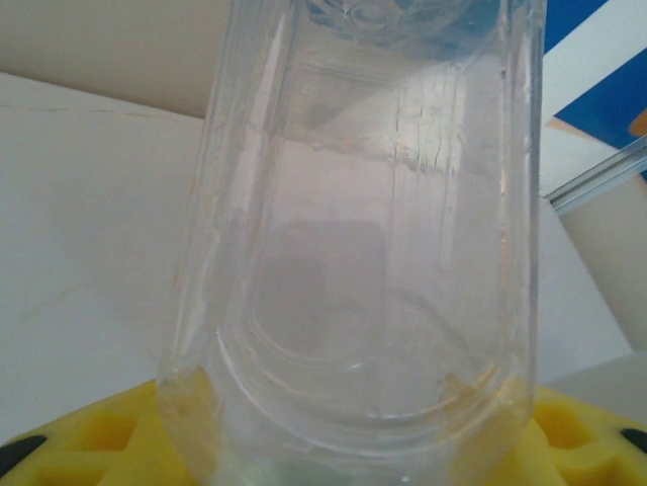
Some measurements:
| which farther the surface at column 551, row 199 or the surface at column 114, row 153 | the surface at column 551, row 199 |
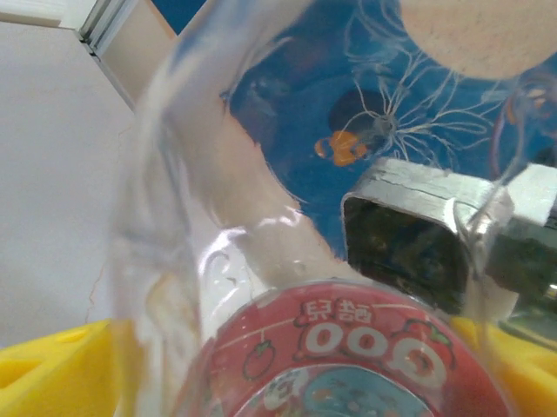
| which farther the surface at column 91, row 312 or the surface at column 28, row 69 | the surface at column 28, row 69 |
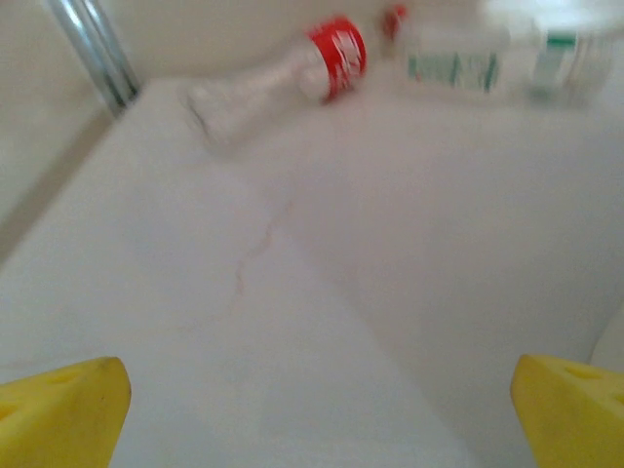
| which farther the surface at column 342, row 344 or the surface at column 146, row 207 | the surface at column 146, row 207 |
